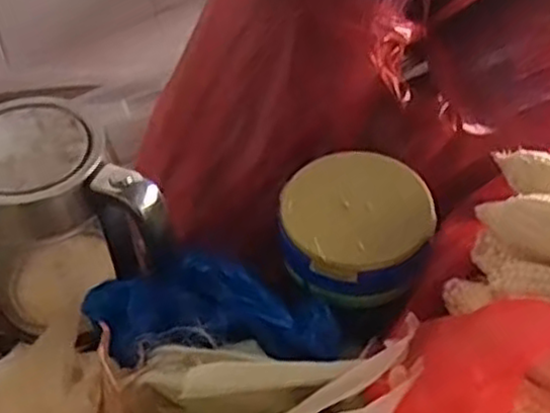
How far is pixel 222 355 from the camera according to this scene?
0.575 m

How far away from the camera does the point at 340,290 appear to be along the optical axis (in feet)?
1.913

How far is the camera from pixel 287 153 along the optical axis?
2.275 ft

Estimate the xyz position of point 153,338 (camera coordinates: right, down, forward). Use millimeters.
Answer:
(-96, 104, 599)

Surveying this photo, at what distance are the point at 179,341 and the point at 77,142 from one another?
0.611 feet

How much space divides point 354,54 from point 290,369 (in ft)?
0.944

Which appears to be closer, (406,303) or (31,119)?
(406,303)

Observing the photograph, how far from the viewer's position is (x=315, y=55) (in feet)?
2.199

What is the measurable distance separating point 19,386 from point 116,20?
0.699m

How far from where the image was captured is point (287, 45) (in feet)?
2.260

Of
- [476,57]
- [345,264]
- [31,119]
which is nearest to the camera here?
[345,264]

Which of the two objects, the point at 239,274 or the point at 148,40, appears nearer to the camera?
the point at 239,274

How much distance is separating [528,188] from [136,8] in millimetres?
796

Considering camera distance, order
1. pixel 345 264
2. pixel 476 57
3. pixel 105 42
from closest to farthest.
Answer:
pixel 345 264 → pixel 476 57 → pixel 105 42

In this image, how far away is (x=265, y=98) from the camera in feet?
2.320

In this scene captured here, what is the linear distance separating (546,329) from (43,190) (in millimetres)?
391

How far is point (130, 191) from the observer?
0.609m

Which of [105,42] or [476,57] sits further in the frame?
[105,42]

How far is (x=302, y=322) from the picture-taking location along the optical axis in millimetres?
578

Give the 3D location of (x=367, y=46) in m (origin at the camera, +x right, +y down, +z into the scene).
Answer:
(0.083, -0.144, 0.671)

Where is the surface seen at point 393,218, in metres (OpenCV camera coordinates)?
(0.095, 0.009, 0.597)

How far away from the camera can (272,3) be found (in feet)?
2.277

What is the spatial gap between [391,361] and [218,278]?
0.159 meters
